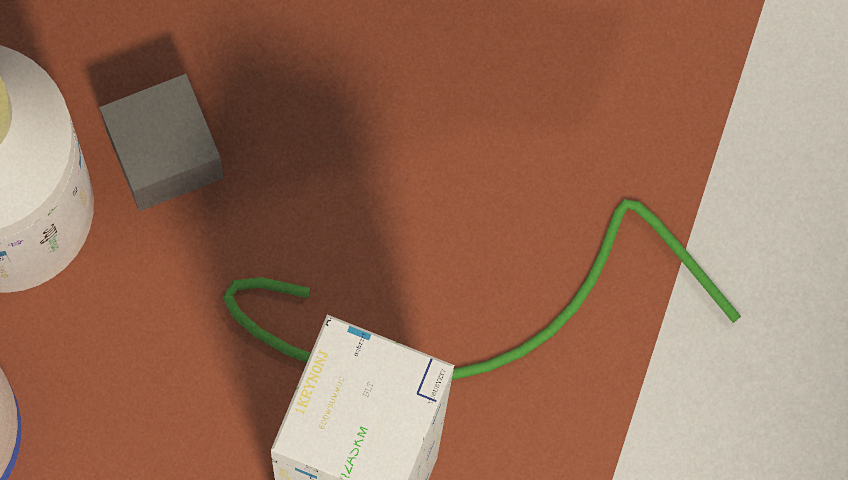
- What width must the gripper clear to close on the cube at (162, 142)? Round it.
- Approximately 3 cm
